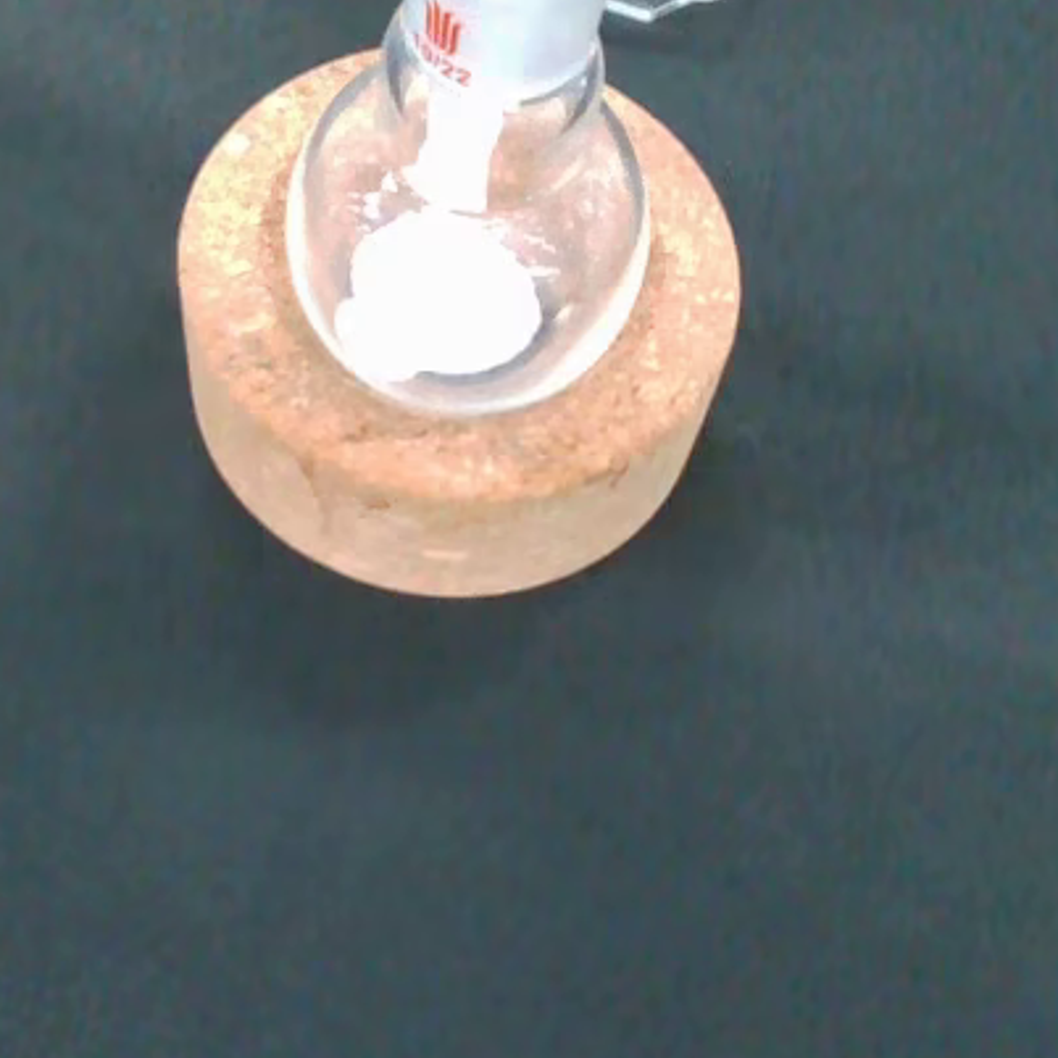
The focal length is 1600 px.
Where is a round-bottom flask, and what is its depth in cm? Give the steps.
Location: (467, 201)
Edges: (293, 182), (640, 182)
Span in the image = 640 − 293 = 347 px
Physical span ≈ 4.6 cm
Distance = focal length × physical span ÷ span in the image = 1600 × 4.6 ÷ 347 = 21.2 cm
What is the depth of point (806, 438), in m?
0.249
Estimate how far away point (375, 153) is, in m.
0.204
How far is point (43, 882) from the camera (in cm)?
20.7
